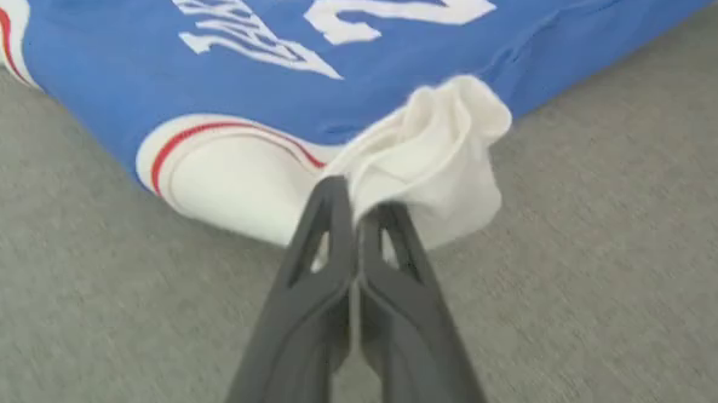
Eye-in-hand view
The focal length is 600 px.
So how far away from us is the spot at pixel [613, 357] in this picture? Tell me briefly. 184 mm or so.
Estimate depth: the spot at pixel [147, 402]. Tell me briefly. I'd estimate 171 mm.
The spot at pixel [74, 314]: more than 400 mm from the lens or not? no
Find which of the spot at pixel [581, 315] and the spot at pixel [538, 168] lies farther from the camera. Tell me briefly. That's the spot at pixel [538, 168].
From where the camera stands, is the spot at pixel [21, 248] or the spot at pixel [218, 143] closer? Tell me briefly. I'd say the spot at pixel [218, 143].
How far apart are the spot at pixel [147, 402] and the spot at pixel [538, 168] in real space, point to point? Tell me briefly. approx 150 mm
